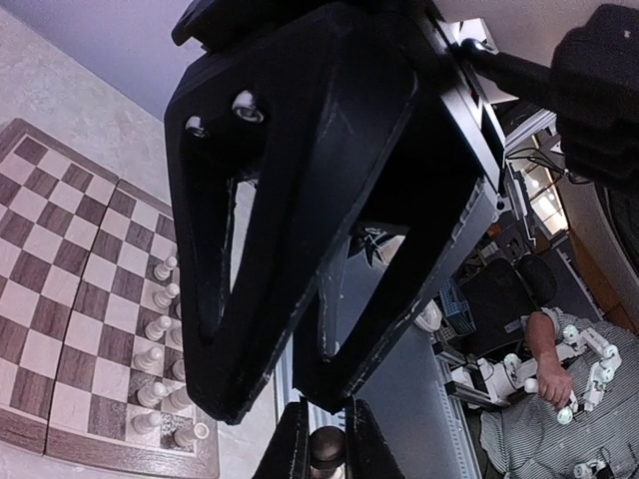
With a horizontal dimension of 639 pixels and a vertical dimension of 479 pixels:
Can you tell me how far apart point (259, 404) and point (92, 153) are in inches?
13.95

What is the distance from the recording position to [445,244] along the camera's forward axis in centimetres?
8.4

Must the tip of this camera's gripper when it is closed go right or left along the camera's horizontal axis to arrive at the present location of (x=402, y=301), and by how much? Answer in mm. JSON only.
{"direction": "right", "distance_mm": 19}

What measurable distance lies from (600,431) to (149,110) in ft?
4.048

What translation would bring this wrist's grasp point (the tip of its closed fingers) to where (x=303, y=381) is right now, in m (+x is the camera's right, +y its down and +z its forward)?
(-0.006, -0.010, 0.002)

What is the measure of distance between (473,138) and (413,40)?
30 millimetres

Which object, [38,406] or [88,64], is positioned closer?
[38,406]

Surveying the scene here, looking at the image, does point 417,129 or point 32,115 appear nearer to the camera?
point 417,129

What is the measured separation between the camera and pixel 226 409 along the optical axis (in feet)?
0.207

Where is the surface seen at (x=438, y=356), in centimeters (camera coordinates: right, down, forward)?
(29.2, 29.0, 81.1)

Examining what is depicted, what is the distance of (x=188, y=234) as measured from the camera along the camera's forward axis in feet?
0.246

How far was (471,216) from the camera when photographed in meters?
0.085

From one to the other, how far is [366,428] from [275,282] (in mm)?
47

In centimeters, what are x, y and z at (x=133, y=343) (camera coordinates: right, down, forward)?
(-15.5, 8.6, 25.6)

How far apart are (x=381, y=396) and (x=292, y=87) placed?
0.562m

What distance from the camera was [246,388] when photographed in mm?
62

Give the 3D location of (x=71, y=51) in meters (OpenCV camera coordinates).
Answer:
(-0.441, -0.333, 0.451)

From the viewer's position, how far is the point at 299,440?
7.2cm

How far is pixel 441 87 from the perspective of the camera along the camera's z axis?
0.208ft

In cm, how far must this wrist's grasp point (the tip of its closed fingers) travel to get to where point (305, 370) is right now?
1.5

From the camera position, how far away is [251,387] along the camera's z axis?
62mm

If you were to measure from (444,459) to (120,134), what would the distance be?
0.770 meters

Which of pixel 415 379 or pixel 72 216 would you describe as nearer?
pixel 72 216

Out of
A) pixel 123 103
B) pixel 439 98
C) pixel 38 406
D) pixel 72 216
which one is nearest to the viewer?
pixel 439 98

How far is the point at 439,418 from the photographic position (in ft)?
2.068

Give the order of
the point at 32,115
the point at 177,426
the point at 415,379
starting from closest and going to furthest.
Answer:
the point at 177,426, the point at 32,115, the point at 415,379

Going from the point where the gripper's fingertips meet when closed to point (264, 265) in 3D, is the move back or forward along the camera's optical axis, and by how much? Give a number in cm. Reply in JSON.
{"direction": "back", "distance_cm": 3.9}
